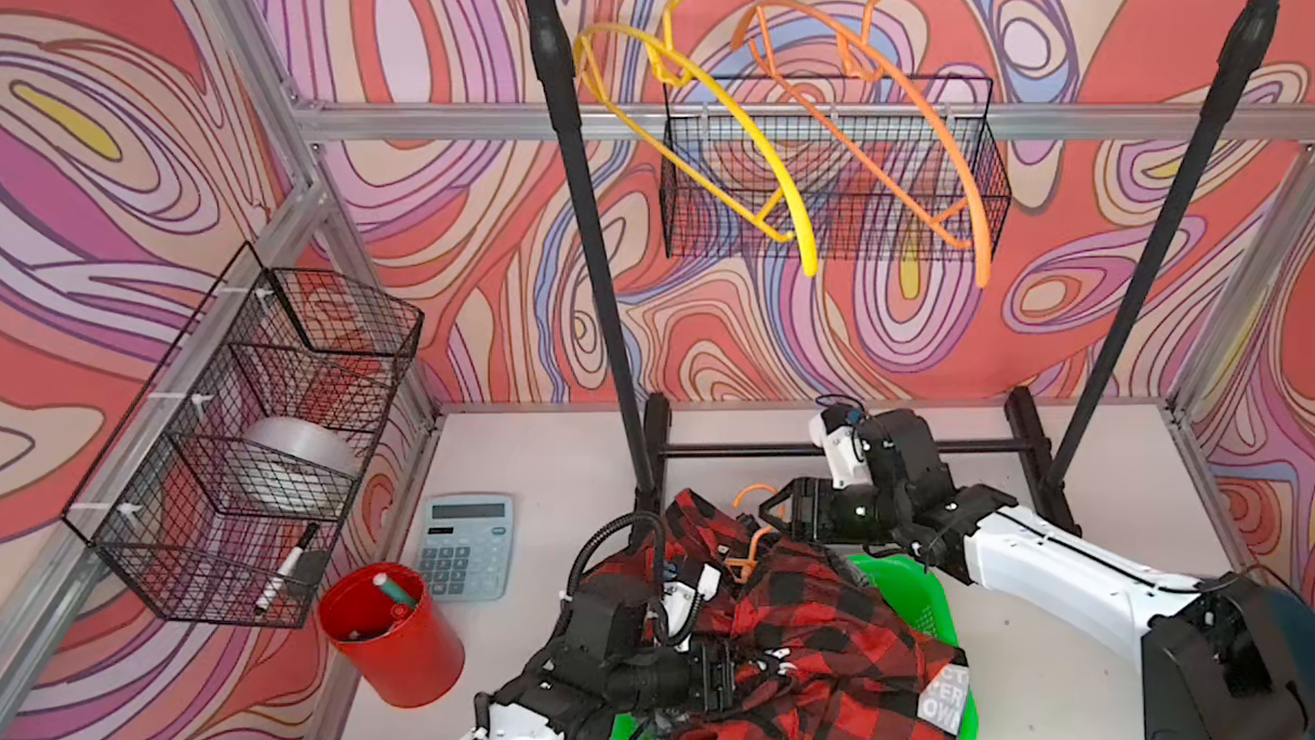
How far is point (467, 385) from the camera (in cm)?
124.1
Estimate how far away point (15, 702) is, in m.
0.551
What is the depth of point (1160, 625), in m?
0.514
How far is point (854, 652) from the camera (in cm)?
78.1
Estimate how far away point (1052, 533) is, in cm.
62.4
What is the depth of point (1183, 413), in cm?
126.7
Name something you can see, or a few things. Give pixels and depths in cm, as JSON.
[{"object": "grey tape roll", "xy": [306, 466], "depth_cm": 71.4}, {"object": "red plastic cup", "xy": [380, 615], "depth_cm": 84.6}]
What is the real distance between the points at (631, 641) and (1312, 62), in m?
0.962
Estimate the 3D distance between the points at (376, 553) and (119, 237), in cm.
52.5
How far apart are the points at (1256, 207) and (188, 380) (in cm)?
122.2
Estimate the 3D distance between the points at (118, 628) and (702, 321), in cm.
75.1
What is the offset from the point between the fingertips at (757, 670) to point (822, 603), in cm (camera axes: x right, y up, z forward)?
6.8, 6.9, 0.5
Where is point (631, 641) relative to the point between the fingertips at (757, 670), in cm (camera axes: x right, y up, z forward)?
-10.7, 5.7, -13.5
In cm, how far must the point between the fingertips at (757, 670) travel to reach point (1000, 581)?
29.2
